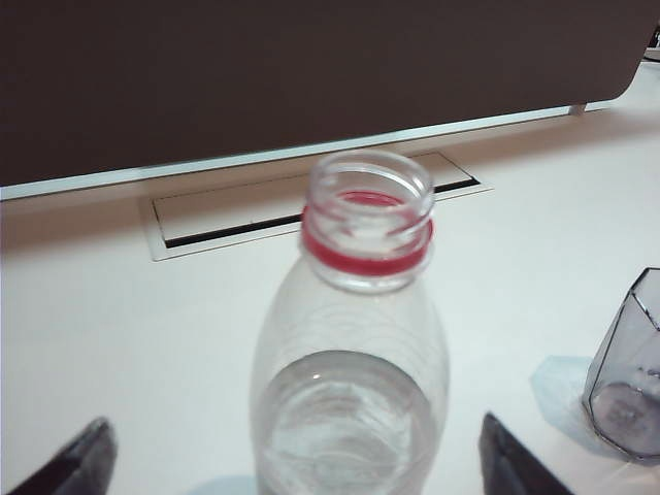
Q: is the point at x=377, y=67 further away than 800 millimetres from cam
A: no
Q: How far away from the viewer does the point at x=444, y=73 sit? No need to be exact.
A: It's about 621 millimetres away.
Q: Tell me the distance from the camera to the point at x=149, y=292. No need to be exact.
A: Estimated at 400 millimetres.
Q: In this photo, does the point at x=88, y=354 lie less than 620 millimetres from the point the shot was taken from?
A: yes
Q: Distance from camera: which is greater, the point at x=32, y=319 or the point at x=210, y=260?
A: It's the point at x=210, y=260.
